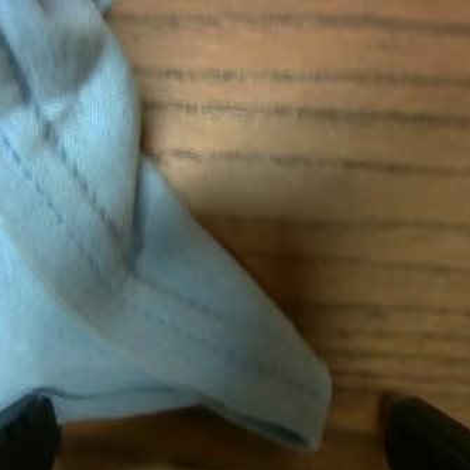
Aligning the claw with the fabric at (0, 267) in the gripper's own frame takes 0.046 meters left and 0.028 meters up.
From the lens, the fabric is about 0.096 meters away.
